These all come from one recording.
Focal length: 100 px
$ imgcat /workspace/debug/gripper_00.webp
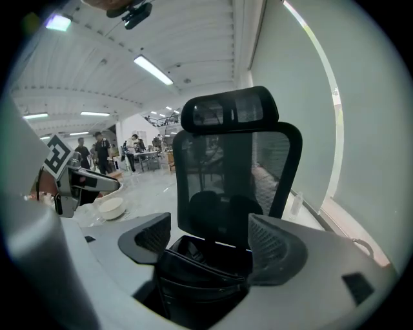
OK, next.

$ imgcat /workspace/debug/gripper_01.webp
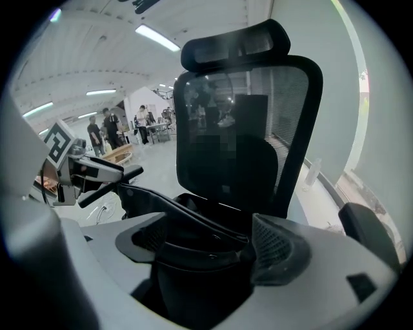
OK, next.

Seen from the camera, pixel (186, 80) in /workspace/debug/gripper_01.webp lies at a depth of 0.316 metres.
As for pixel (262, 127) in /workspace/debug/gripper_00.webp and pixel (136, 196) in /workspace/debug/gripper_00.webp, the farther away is pixel (136, 196) in /workspace/debug/gripper_00.webp.
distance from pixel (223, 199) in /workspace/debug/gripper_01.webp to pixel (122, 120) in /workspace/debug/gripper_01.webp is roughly 6.904 metres
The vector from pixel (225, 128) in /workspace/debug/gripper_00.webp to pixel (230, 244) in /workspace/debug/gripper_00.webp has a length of 0.512 metres.
